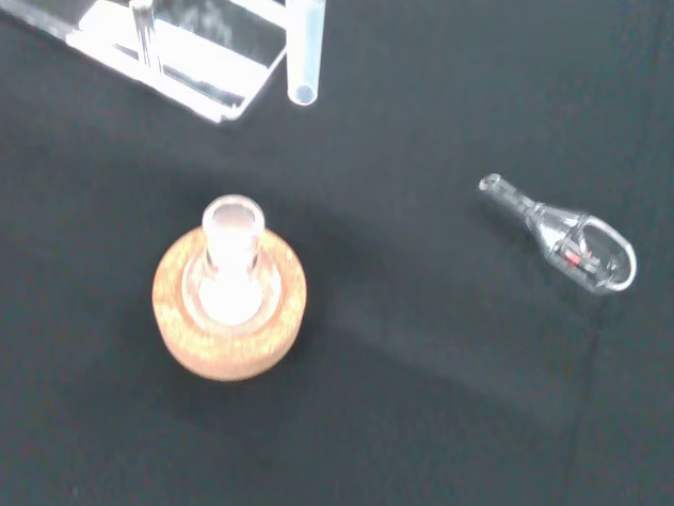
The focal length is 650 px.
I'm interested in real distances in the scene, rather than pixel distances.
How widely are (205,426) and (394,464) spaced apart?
0.326 ft

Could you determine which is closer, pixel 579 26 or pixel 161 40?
pixel 161 40

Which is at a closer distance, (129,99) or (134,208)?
(134,208)

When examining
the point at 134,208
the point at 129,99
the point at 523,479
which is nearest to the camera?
the point at 523,479

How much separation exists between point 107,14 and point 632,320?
38.5cm

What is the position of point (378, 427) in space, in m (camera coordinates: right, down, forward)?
(0.022, 0.093, 0.347)

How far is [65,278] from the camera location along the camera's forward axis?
1.165ft

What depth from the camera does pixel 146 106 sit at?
408mm

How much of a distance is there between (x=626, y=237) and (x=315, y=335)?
214mm

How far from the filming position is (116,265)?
362 mm

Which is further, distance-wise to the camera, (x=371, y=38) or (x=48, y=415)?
(x=371, y=38)

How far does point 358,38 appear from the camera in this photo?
18.03 inches

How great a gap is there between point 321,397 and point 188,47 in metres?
0.244

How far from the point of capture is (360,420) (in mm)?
347

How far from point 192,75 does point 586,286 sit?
28.0 cm

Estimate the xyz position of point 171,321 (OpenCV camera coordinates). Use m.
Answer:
(-0.082, 0.034, 0.323)

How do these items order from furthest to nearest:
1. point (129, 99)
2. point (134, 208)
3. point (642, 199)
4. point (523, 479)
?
point (642, 199) > point (129, 99) > point (134, 208) > point (523, 479)

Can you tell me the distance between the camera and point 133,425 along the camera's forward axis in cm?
32.9

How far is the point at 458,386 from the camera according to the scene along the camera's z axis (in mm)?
362

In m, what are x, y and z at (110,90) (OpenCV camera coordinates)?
(-0.141, -0.101, 0.409)

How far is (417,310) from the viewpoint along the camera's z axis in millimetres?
378

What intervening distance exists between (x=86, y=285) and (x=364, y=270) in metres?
0.154

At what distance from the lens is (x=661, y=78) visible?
19.10 inches
